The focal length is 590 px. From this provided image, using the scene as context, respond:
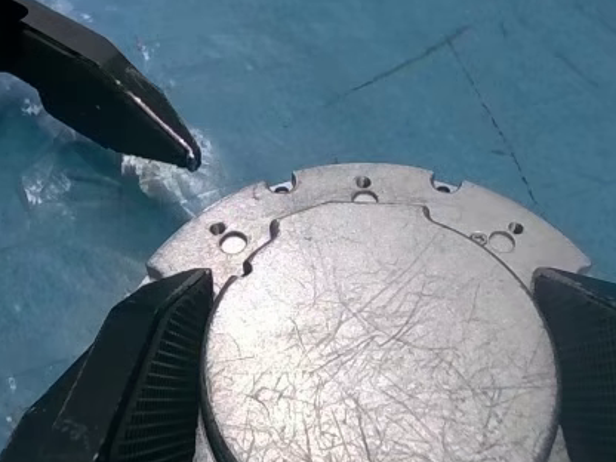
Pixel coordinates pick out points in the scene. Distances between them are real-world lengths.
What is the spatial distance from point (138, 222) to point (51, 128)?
1.73 inches

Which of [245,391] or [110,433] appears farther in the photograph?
[245,391]

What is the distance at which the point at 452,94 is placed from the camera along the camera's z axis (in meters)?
0.196

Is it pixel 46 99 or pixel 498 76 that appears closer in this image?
pixel 46 99

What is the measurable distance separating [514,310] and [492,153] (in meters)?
0.095

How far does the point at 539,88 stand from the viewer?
0.665 feet

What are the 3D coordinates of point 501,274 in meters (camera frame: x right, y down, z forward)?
(0.034, 0.008, 0.104)

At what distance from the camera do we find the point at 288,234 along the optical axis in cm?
11.0

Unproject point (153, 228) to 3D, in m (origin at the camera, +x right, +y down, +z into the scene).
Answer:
(-0.041, -0.001, 0.157)

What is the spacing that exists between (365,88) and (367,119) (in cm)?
1.4

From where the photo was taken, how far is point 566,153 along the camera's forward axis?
0.610 feet

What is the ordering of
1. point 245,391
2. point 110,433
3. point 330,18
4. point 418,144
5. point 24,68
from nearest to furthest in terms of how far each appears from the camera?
point 110,433 → point 245,391 → point 24,68 → point 418,144 → point 330,18

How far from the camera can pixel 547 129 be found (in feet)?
0.628

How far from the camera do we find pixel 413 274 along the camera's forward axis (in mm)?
103

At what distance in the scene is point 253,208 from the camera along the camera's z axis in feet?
0.388

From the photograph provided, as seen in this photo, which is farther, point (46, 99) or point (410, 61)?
point (410, 61)

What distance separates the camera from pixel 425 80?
0.199m

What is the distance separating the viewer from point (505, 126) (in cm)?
19.0

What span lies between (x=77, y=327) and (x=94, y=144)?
0.058 m

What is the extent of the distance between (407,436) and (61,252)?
10.5 cm

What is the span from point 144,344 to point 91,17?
163 mm

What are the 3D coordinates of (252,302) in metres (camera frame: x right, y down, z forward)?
(-0.009, 0.012, 0.100)

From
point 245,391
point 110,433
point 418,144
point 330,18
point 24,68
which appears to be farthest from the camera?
point 330,18
